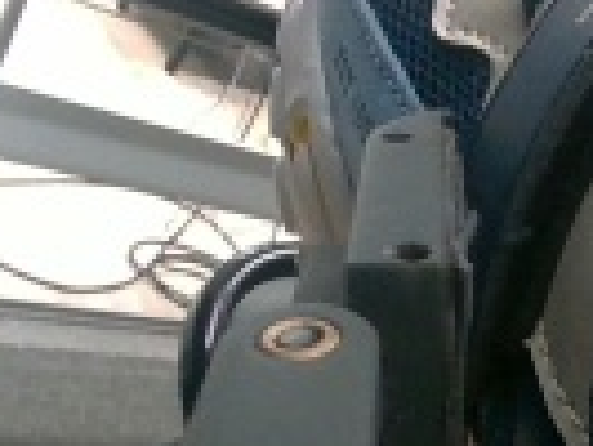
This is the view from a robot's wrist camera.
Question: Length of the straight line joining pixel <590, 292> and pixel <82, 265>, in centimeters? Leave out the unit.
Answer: 209.3

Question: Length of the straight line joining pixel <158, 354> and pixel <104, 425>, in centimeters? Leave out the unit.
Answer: 26.8

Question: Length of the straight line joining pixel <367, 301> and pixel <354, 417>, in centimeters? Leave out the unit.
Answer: 1.7

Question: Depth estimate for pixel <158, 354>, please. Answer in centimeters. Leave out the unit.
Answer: 195.6

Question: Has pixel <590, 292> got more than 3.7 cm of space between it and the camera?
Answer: yep

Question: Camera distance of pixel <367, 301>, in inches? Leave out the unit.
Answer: 3.3

